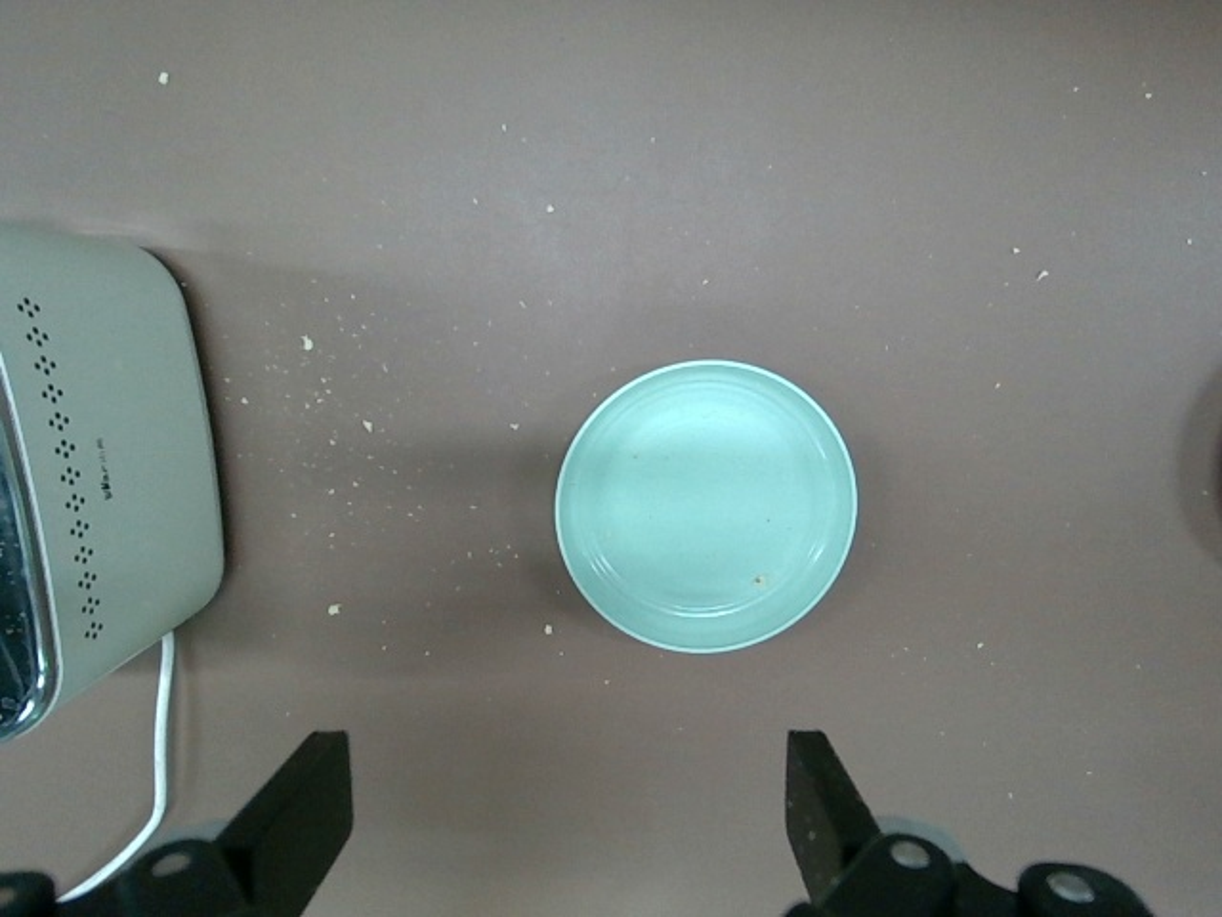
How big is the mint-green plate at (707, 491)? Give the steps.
True span ~ 19.8 cm
Edge pixels: (556, 507), (856, 507)
Apparent span = 856 - 556 = 300 px
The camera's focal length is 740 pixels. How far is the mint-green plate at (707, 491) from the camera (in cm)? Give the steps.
Depth = focal length * true span / apparent span = 740 * 19.8 / 300 = 48.8 cm
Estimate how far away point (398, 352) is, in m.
0.485
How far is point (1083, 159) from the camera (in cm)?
46.7
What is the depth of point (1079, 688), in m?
0.540
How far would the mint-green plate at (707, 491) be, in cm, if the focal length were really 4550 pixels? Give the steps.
Depth = focal length * true span / apparent span = 4550 * 19.8 / 300 = 300.3 cm
